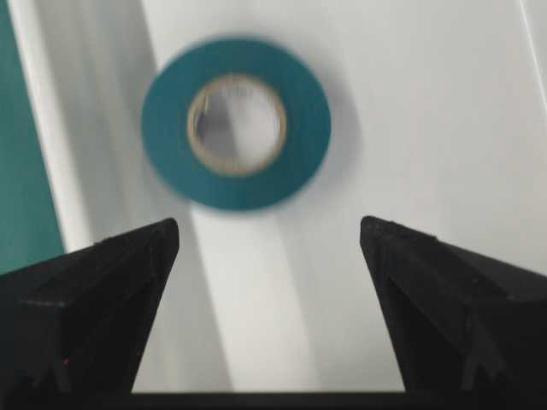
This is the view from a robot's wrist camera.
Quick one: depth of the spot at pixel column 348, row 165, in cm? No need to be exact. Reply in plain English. It's about 23 cm away.
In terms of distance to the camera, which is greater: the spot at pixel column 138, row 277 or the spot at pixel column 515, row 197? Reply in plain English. Farther: the spot at pixel column 515, row 197
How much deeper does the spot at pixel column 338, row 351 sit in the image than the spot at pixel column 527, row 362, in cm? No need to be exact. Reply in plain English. That's about 16 cm.
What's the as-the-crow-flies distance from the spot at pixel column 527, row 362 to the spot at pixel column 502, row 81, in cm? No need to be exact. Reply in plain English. Close to 20 cm.
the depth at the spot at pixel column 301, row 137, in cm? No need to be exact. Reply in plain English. Somewhere near 21 cm.
